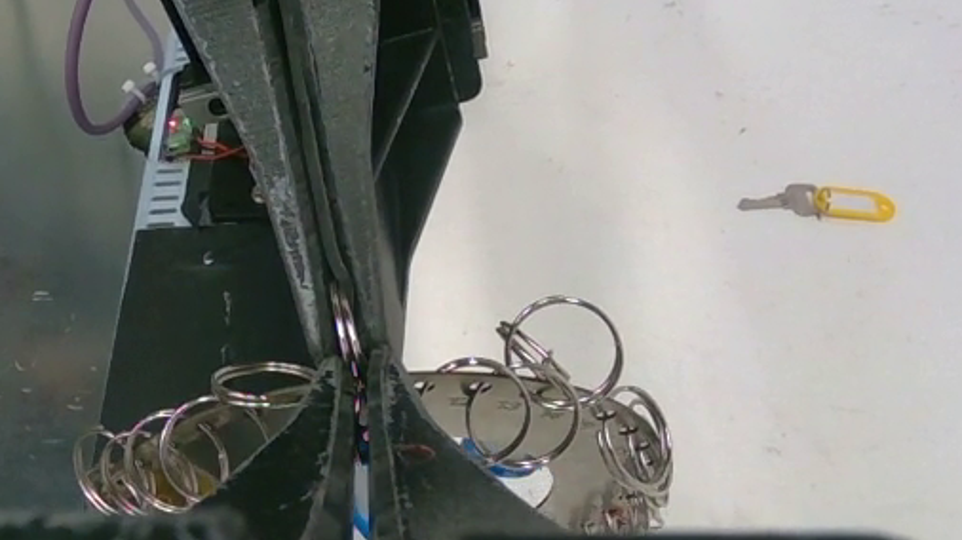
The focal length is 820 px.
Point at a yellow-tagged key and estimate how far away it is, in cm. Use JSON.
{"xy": [841, 202], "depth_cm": 49.8}
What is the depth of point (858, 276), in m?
0.469
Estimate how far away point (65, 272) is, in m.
0.498
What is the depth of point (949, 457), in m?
0.407
